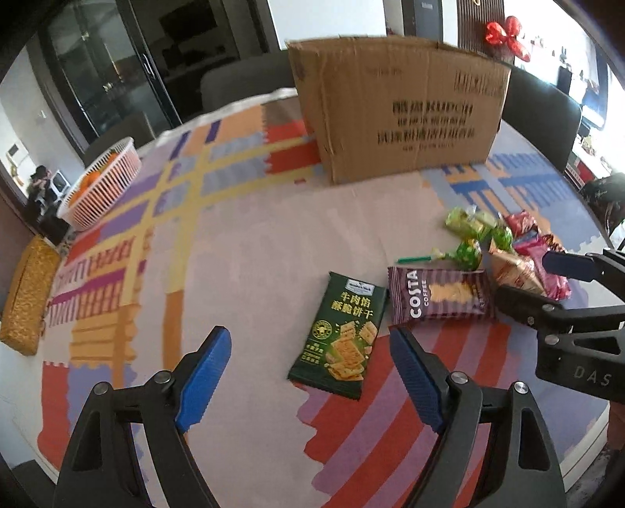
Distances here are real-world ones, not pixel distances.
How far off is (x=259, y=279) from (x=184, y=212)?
6.51 inches

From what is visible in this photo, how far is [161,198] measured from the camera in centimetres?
31.9

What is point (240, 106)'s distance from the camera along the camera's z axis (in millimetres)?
486

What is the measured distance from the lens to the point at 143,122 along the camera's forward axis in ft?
1.68

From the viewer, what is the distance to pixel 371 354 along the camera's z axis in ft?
0.53

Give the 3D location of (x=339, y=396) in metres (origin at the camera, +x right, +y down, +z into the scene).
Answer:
(0.021, 0.091, 0.148)

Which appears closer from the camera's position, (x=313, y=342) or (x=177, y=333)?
(x=313, y=342)

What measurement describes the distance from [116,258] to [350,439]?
1.191 feet

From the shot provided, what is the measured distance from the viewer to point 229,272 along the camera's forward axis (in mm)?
219

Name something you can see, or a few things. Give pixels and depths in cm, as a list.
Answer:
- green cracker packet [340, 332]: 16.3 cm

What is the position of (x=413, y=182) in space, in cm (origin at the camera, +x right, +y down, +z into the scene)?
(11.7, -9.4, 24.3)

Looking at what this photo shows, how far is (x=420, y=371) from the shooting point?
78 millimetres

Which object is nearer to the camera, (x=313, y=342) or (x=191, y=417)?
(x=191, y=417)

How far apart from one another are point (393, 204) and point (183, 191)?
291 millimetres

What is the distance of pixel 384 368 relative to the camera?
0.15m

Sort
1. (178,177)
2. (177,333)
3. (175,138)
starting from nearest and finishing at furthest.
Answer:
(177,333), (178,177), (175,138)

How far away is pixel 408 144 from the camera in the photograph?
0.21 metres

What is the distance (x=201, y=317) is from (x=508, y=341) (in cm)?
26.7
